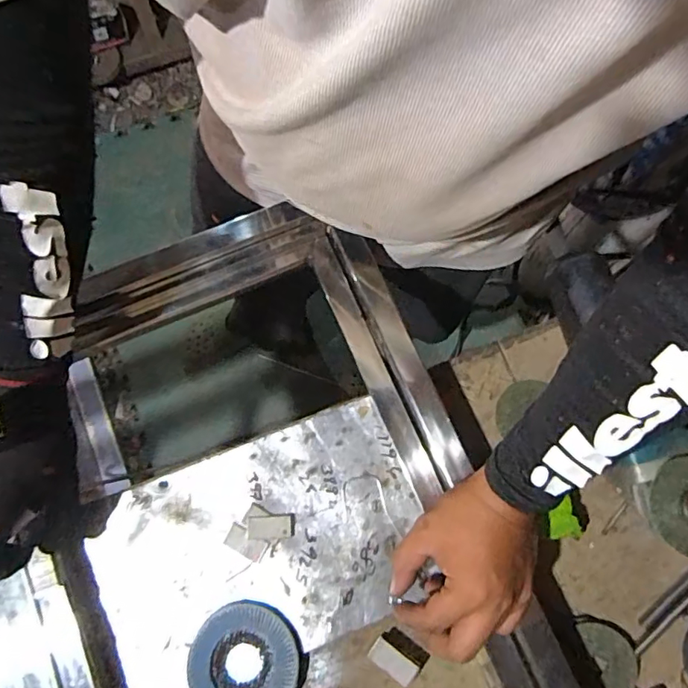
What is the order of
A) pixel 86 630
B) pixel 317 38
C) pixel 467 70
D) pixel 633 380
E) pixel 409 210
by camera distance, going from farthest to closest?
pixel 86 630 → pixel 409 210 → pixel 633 380 → pixel 317 38 → pixel 467 70

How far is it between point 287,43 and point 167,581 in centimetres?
45.1

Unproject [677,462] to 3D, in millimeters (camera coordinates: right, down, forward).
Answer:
(268, 96, 422)

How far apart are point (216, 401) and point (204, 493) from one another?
81.7 centimetres

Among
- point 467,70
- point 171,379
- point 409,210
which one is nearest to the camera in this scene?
point 467,70

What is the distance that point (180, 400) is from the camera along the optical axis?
1.317 meters

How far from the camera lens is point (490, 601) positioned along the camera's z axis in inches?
14.73

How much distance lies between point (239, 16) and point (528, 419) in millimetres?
313

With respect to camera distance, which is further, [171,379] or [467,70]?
[171,379]

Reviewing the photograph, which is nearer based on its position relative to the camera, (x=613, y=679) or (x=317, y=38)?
(x=317, y=38)

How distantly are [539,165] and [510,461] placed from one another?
0.690ft

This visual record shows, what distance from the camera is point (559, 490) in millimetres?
378

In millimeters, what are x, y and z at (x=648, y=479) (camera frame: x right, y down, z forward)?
(253, 113, 436)

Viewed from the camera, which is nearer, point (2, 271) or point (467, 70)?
point (467, 70)

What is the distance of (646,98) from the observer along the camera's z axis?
0.730 feet

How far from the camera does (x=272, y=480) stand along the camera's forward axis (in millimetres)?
509

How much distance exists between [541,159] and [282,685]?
450 millimetres

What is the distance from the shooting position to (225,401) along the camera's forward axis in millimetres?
1298

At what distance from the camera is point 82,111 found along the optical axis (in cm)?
35.5

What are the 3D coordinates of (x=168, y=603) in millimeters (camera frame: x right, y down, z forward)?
(-159, 236, 487)

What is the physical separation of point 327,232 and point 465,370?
0.645ft

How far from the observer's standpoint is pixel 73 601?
464 millimetres

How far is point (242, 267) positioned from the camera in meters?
0.533
